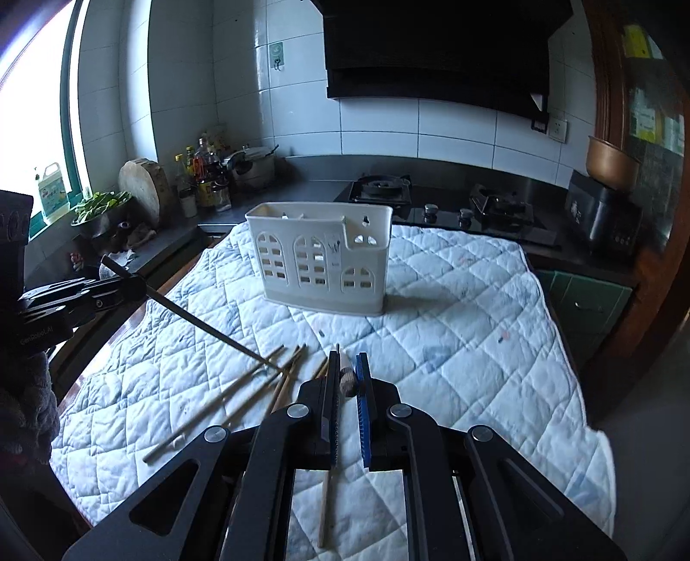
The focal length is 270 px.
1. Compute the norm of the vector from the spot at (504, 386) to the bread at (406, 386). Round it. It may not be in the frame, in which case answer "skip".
skip
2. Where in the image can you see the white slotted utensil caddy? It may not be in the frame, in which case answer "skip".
(324, 263)
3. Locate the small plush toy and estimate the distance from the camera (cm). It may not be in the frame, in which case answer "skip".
skip
